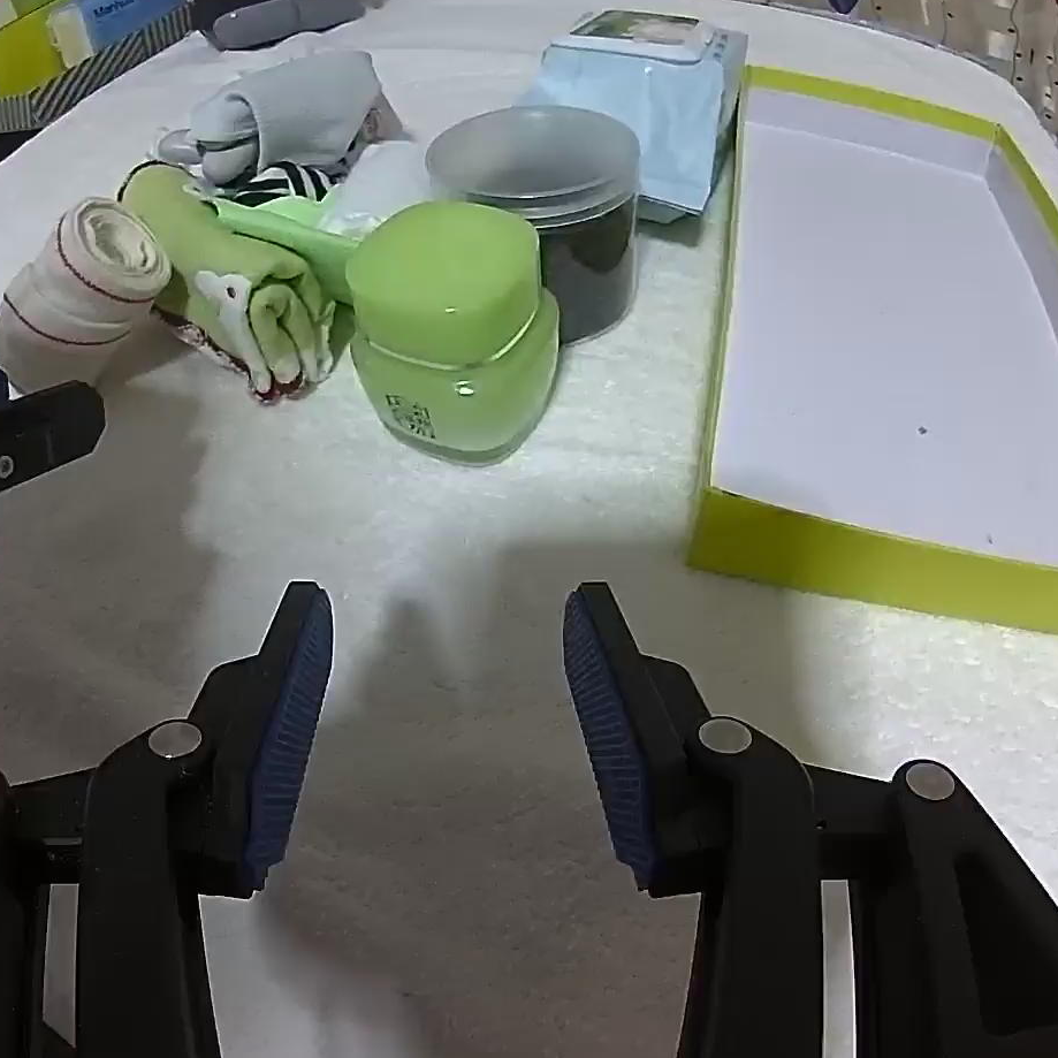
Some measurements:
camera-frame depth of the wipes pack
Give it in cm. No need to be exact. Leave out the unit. 24
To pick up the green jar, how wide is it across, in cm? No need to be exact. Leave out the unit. 5
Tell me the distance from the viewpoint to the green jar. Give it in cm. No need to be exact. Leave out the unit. 17
